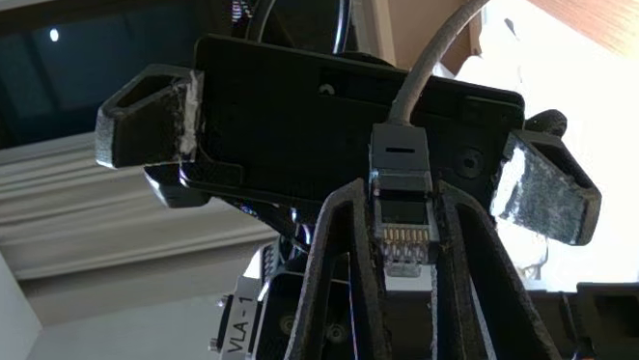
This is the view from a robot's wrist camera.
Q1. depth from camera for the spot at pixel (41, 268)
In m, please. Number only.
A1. 3.649

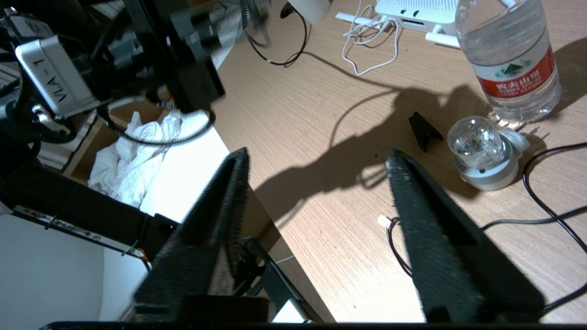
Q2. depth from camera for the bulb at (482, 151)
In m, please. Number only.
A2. 0.306

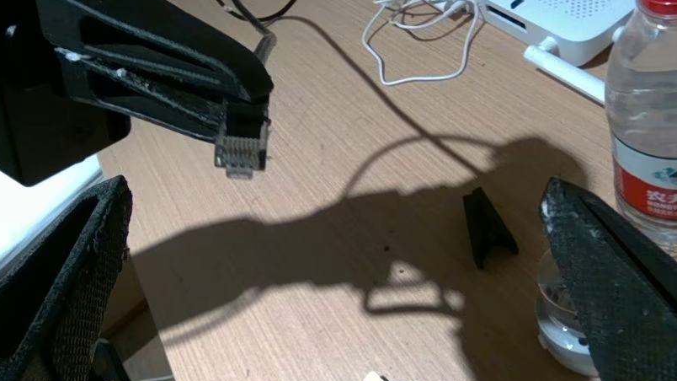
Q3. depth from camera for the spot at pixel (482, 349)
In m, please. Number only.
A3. 0.375

